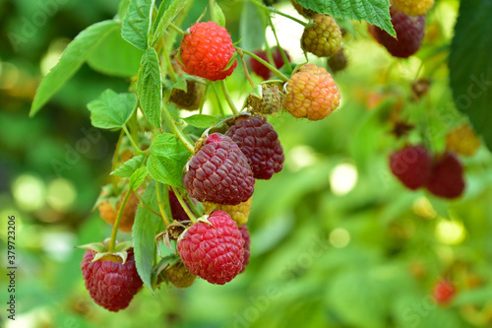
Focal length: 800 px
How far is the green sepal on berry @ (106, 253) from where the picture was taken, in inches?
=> 10.2 in
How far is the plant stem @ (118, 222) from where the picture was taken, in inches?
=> 10.0 in
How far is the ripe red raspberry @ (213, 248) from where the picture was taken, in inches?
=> 9.1 in
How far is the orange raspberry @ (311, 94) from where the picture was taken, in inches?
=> 9.5 in
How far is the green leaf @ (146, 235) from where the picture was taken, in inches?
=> 9.9 in
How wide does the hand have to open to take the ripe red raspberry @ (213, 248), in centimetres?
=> 2.0 cm
